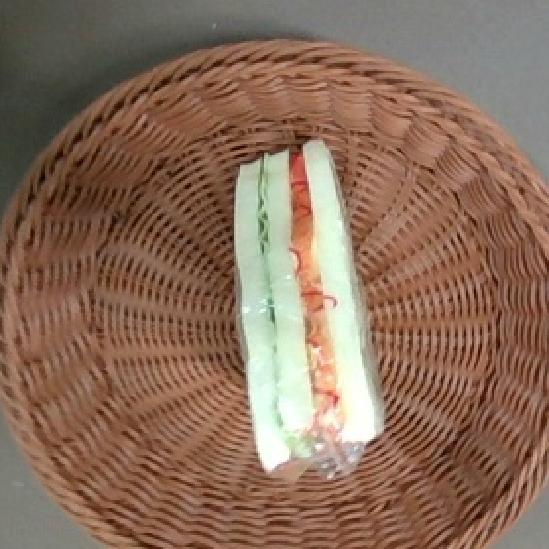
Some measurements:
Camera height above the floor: 39.9 cm.
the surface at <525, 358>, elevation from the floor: 2.9 cm.
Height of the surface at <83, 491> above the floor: 4.8 cm.
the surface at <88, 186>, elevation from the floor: 3.6 cm.
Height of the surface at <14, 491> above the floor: 0.0 cm.
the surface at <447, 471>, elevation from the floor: 1.8 cm.
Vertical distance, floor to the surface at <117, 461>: 2.6 cm.
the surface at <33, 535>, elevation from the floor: 0.0 cm.
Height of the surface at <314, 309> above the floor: 9.0 cm.
